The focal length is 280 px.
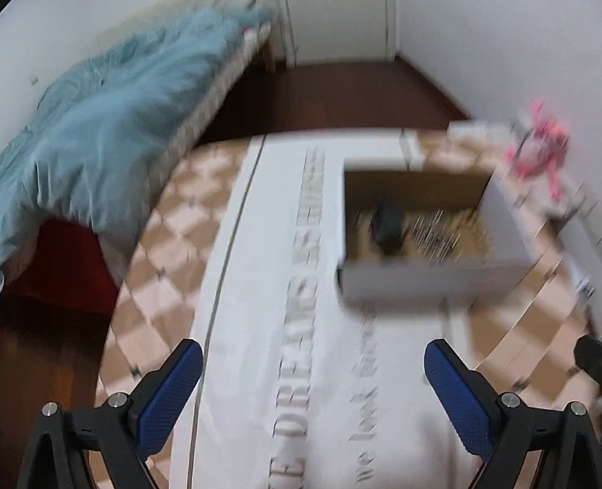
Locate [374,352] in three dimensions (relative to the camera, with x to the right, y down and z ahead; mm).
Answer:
(64, 93, 222)

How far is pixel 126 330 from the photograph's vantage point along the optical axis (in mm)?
262

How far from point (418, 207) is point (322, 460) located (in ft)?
0.908

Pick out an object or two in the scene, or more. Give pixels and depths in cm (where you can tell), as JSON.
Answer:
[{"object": "bed", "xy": [82, 134]}, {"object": "open white box", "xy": [423, 229], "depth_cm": 29.1}, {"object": "white printed cloth", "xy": [309, 406], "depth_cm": 20.1}]

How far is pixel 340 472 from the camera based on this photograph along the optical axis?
0.163 metres

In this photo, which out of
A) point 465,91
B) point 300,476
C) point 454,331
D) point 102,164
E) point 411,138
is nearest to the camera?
point 300,476

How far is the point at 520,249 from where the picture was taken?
201mm

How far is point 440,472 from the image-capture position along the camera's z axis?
14.6 cm

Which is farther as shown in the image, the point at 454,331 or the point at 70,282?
the point at 70,282

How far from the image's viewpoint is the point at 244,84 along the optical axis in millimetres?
1853

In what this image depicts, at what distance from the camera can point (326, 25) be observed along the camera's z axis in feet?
5.648

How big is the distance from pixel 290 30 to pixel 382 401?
243.7 centimetres

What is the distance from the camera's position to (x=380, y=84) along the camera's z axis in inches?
63.01

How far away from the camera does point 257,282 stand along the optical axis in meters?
0.281

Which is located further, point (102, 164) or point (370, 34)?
point (370, 34)

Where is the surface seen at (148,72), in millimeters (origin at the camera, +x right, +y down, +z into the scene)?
(-422, -479, 572)

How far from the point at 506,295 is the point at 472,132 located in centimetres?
83.7

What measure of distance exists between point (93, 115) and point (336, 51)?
221.7 centimetres
